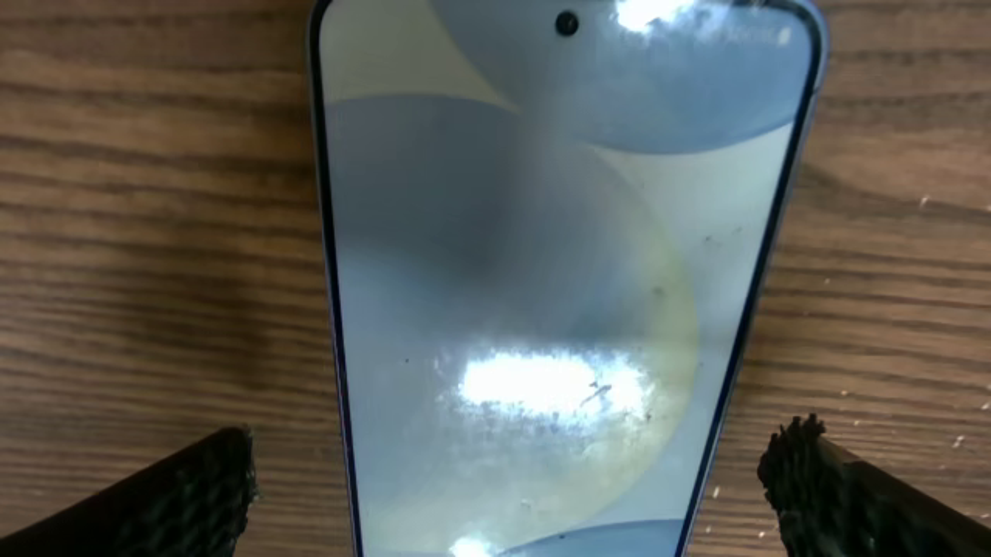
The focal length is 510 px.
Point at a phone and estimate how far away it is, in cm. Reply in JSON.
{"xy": [559, 136], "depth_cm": 8.0}
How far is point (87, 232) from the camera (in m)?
0.093
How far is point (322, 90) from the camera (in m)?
0.079
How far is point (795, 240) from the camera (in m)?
0.093
